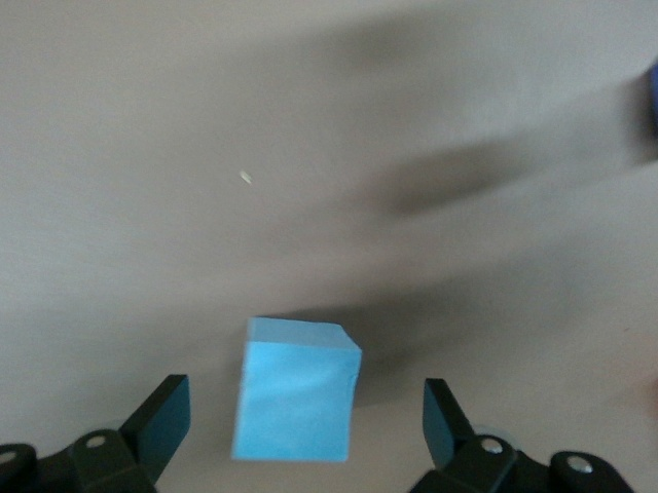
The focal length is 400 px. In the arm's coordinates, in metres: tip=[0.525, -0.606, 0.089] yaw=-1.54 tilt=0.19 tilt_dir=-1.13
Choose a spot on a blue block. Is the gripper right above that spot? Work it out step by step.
Blue block: at (296, 388)
Where the gripper would land: (302, 383)
Offset right in the image: about -0.002 m
Offset up in the image: about -0.003 m
Image right, in the arm's axes = (cos(yaw), sin(yaw)) = (cos(-1.54), sin(-1.54)) = (0.031, -1.000)
Image up, in the arm's axes = (-sin(yaw), cos(yaw)) = (1.000, 0.031)
Move = offset right * image right + offset up * image up = -0.002 * (0.031, -1.000) + (-0.003) * (1.000, 0.031) = (-0.003, 0.002) m
Target = tip + move = (0.525, -0.606) + (-0.003, 0.002) = (0.522, -0.604) m
Length of the move = sqrt((-0.003)^2 + 0.002^2) = 0.004 m
Lined up (within 0.02 m)? 0.004 < 0.02, so yes
